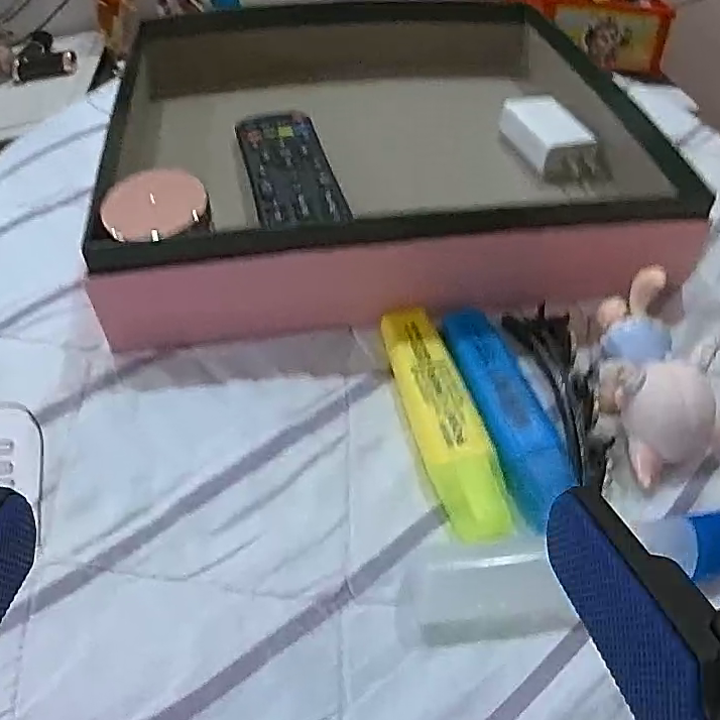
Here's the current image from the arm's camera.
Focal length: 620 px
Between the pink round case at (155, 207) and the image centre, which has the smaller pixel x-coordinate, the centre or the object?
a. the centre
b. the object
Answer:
b. the object
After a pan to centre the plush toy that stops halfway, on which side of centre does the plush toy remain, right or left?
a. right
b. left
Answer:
a. right
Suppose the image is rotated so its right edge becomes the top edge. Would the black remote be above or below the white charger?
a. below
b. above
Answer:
a. below
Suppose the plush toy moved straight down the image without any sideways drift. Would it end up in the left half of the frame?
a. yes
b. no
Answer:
b. no
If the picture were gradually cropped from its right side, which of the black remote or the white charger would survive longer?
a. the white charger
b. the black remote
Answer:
b. the black remote
